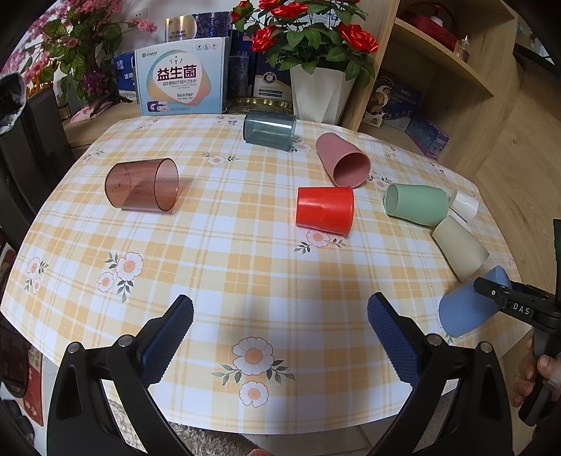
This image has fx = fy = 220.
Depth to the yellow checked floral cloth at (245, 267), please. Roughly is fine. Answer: Approximately 24 cm
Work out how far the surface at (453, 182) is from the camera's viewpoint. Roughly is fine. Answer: Approximately 50 cm
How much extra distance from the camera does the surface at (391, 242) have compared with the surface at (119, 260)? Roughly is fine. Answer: Approximately 9 cm
